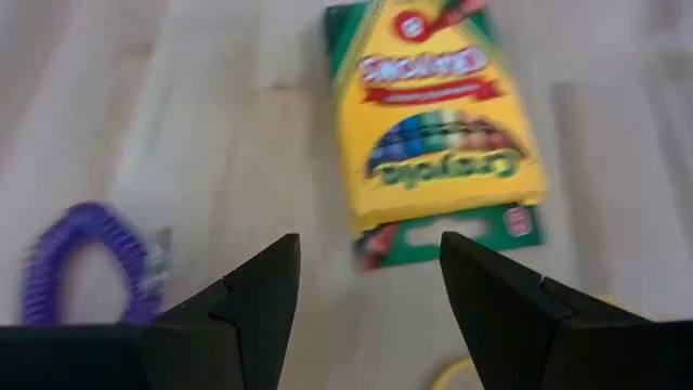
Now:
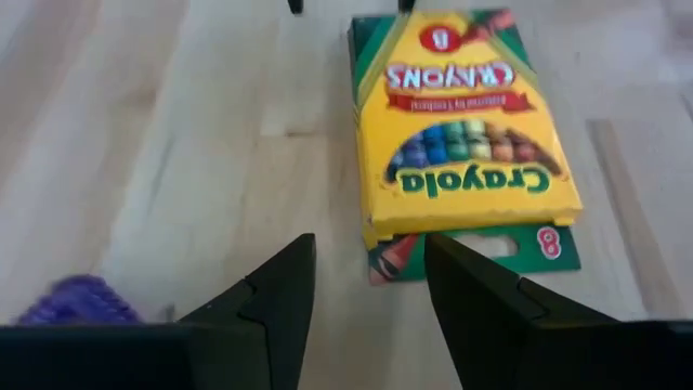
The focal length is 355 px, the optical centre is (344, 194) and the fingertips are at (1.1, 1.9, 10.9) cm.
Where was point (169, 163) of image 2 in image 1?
[166, 110]
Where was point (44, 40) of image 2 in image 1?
out of view
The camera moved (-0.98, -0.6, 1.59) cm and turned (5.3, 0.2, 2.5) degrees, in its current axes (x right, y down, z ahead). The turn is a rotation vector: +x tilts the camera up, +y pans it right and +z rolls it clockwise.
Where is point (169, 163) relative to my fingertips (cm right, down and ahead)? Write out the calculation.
In image 1: (166, 110)
Lens distortion: small
With the camera's turn undone = (166, 110) rotated by (-5.3, -0.2, -2.5) degrees = (165, 152)
Shift in y = 152 − 163 = -11 px
Pixels from centre = 152 − 194 = -42 px
Depth = (focal length × move down − pixels from centre × move ahead) ÷ shift = (355 × (-0.6) − (-42) × 1.59) ÷ (-11) = (-213 − (-66.78)) ÷ (-11) = -146.22 ÷ (-11) = 13.3 cm
Right of the camera = (x − centre x) × depth ÷ focal length = (169 − 344) × 13.3 ÷ 355 = -6.6 cm
Down from the camera = (y − centre y) × depth ÷ focal length = (163 − 194) × 13.3 ÷ 355 = -1.2 cm
From the fingertips = (right, down, depth) − fingertips = (-6.6, -1.2, 13.3) − (1.1, 1.9, 10.9) = (-7.7, -3.1, 2.4) cm
If I closed now, would that point be between the fingertips? no
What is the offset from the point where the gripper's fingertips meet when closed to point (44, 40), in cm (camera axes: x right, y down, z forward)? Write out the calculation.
In image 1: out of view, so can't triangulate
Depth ≈ 15.9 cm
Right of the camera ≈ -13.6 cm
Down from the camera ≈ -7.0 cm
From the fingertips = (right, down, depth) − fingertips = (-13.6, -7.0, 15.9) − (1.1, 1.9, 10.9) = (-14.7, -8.9, 5.0) cm
If I closed now, would that point be between the fingertips? no
